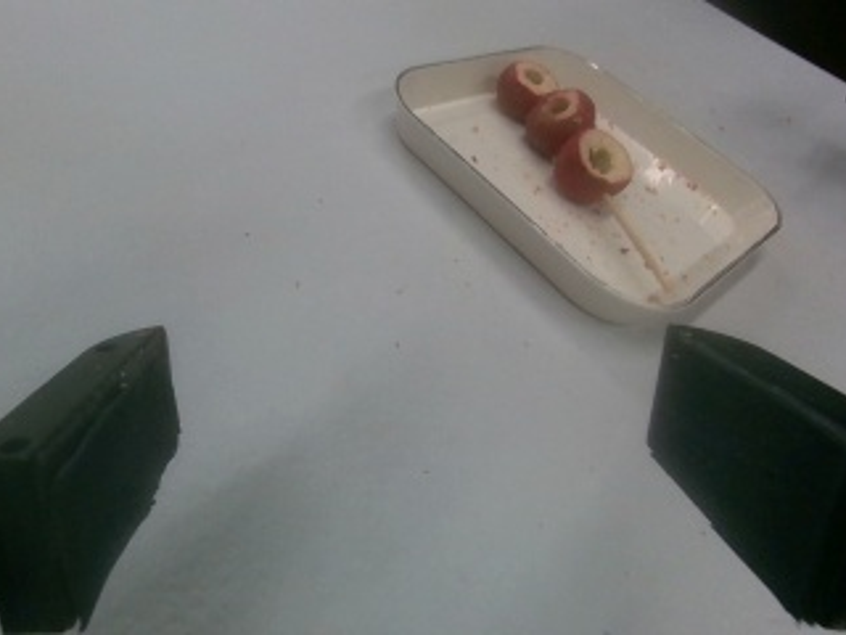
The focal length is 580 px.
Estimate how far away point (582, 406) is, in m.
0.184
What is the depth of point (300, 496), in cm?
14.1
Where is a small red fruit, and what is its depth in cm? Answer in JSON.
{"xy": [527, 83], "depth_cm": 27.0}
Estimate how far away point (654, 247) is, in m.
0.246
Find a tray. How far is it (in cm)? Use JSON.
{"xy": [701, 212], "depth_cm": 27.6}
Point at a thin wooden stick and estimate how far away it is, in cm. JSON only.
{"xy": [612, 205], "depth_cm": 25.0}
